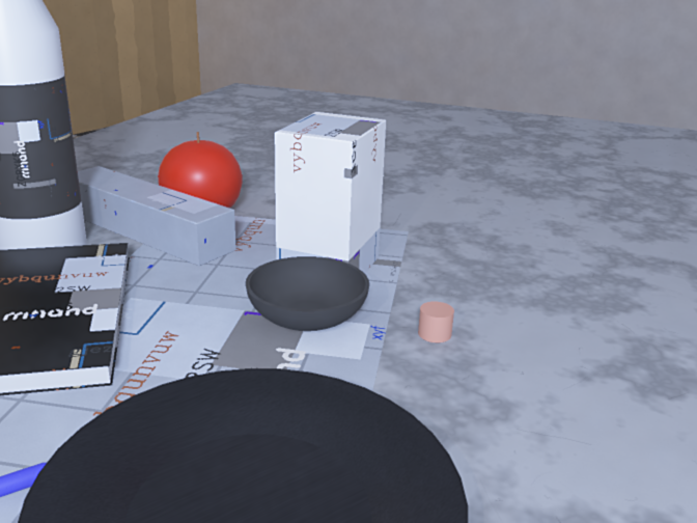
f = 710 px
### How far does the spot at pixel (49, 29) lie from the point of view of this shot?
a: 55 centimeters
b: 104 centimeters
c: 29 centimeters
a: 55 centimeters

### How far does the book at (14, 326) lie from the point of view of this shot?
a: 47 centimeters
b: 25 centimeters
a: 47 centimeters

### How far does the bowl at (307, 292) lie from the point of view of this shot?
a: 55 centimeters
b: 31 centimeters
a: 55 centimeters

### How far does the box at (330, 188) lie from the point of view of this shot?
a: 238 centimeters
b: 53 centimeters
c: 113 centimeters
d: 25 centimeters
b: 53 centimeters

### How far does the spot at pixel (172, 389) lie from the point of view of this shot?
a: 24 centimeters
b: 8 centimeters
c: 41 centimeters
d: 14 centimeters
c: 41 centimeters

